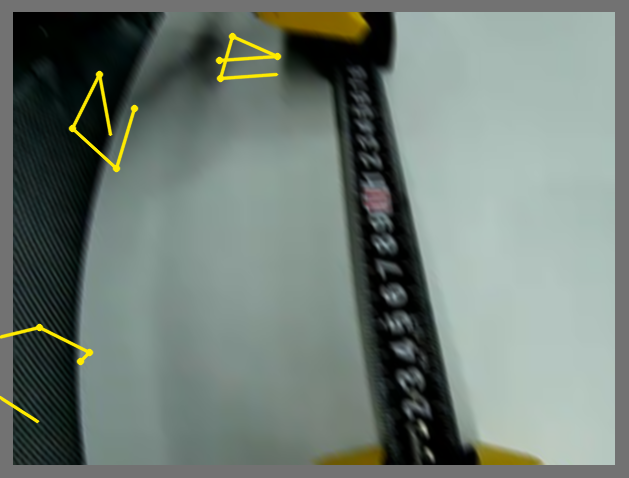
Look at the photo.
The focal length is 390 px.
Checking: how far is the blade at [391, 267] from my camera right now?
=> It's about 12.7 cm away.
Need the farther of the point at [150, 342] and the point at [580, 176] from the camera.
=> Looks like the point at [150, 342].
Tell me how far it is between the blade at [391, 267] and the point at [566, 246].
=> Approximately 7.1 cm.
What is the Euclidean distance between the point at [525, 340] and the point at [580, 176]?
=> The distance is about 7.6 cm.
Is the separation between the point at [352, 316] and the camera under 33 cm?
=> Yes.
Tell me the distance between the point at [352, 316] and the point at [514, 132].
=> About 10.7 cm.
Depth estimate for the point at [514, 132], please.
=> About 15.2 cm from the camera.
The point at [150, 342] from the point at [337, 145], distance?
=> Estimated: 12.6 cm.
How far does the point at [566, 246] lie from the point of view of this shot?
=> I'd estimate 12.7 cm.
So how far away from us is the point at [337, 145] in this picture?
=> It's 17.6 cm away.
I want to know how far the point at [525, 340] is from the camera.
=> Roughly 12.0 cm from the viewpoint.
